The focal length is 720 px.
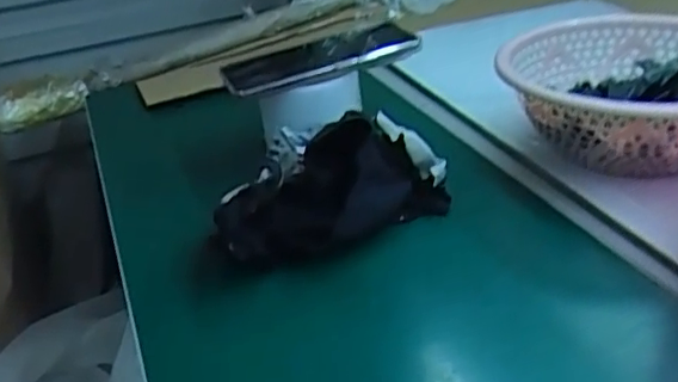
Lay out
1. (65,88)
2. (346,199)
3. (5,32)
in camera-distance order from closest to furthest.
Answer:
1. (346,199)
2. (65,88)
3. (5,32)

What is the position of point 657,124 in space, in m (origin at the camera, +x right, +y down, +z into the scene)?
(0.202, -0.042, 0.461)

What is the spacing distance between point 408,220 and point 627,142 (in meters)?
0.155

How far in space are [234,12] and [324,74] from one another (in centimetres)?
50.9

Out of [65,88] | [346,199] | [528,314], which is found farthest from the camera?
[65,88]

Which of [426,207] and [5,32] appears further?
[5,32]

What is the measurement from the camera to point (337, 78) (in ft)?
1.926

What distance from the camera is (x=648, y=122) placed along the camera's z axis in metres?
0.459

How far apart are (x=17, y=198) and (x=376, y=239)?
0.820 m

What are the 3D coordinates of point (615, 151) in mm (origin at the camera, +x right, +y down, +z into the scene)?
(186, -27, 488)

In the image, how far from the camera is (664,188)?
0.483 meters

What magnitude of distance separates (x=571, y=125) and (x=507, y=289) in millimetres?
123

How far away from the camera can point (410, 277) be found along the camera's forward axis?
0.519 metres

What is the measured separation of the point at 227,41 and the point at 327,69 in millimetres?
376

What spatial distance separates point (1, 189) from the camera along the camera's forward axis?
111.0 centimetres

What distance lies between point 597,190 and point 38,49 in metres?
0.834

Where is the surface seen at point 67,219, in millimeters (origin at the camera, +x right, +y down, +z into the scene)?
(-435, 45, 1160)

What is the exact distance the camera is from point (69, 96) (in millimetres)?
827

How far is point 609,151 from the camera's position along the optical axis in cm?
49.0

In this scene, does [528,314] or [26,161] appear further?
[26,161]

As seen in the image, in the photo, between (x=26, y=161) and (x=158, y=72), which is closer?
(x=158, y=72)

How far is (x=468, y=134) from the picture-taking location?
626 millimetres

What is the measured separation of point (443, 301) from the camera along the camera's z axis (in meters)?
0.526
